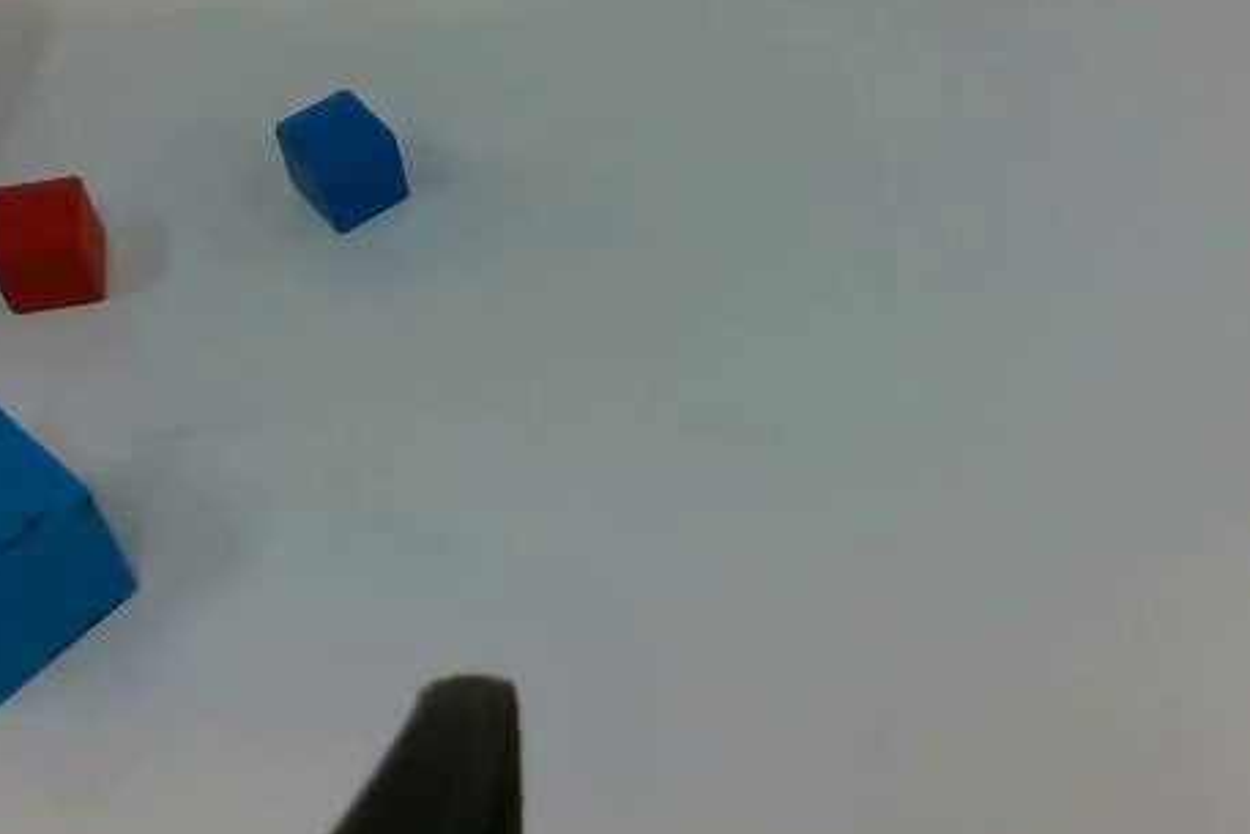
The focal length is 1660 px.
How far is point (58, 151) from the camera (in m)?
0.574
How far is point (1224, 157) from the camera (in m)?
0.540
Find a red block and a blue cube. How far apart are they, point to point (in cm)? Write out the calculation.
Red block: pixel (39, 225), depth ≈ 51.2 cm
Blue cube: pixel (346, 162), depth ≈ 52.6 cm
Offset across the image ≈ 9.4 cm
Depth offset = 52.6 − 51.2 = 1.4 cm
Distance = √(offset across the image² + depth offset²) = √(9.4² + 1.4²) = 9.5 cm
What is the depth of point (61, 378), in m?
0.508
